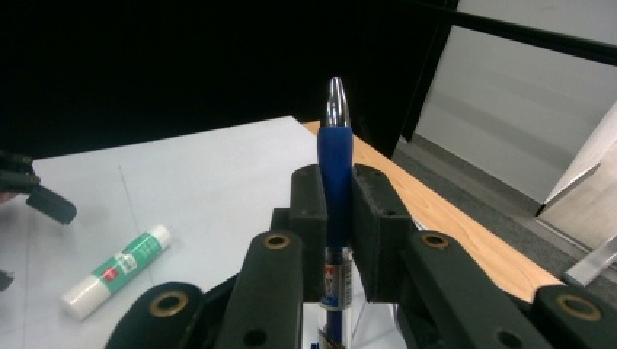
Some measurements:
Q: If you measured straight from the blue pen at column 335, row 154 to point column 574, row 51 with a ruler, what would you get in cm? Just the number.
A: 92.6
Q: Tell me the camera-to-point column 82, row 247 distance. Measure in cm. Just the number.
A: 31.2
